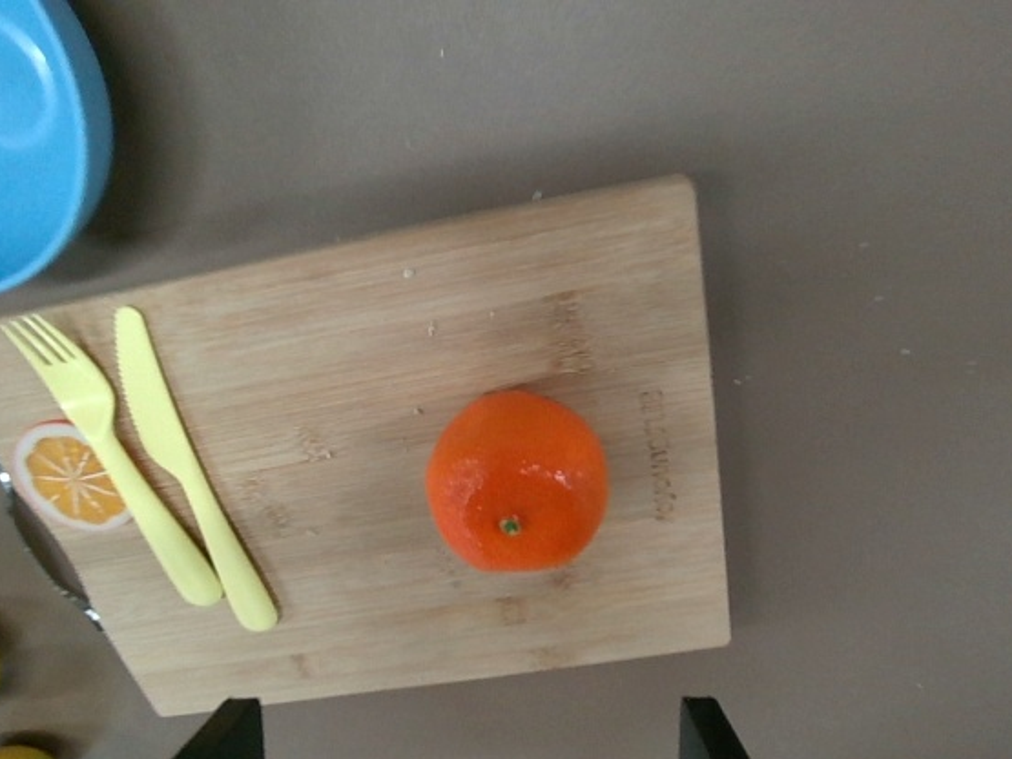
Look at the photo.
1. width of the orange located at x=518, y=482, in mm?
roughly 72 mm
